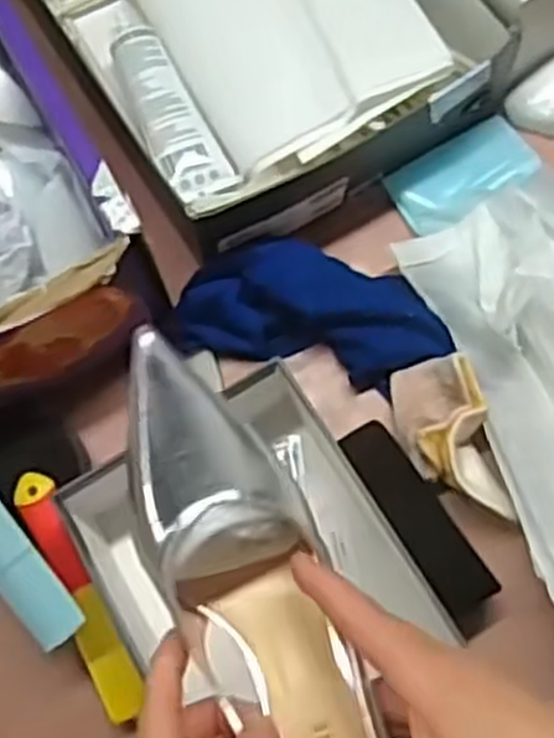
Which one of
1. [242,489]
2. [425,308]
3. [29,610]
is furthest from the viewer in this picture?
[425,308]

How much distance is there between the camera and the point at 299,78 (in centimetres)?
68.4

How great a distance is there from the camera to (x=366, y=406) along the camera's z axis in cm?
64.0

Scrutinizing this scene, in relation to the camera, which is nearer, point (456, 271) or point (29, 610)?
point (29, 610)

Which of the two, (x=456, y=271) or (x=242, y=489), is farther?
(x=456, y=271)

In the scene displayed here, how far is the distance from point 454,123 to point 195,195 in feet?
0.64

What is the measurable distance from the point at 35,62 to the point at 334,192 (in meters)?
0.21

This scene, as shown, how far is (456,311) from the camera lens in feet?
2.04

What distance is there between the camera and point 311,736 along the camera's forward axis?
401 mm

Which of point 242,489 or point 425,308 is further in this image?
point 425,308

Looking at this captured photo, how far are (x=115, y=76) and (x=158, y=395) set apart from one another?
15.61 inches

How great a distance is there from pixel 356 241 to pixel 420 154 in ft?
0.25

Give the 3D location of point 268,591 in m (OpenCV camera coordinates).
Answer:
(-0.003, 0.099, 0.430)

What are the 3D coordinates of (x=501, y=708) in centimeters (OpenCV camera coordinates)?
(8.1, 12.2, 34.2)

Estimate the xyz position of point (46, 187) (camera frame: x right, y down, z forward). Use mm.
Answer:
(-142, -112, 593)

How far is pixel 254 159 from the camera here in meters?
0.69

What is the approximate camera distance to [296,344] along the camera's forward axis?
0.66 metres

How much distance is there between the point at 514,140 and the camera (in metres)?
0.68

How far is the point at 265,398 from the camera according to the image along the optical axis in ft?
2.04

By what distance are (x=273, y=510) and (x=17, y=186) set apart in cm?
30.3

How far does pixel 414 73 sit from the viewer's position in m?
0.66

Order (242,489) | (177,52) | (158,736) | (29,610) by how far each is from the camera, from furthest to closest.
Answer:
(177,52) > (29,610) > (242,489) > (158,736)

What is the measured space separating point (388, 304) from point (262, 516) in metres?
0.26
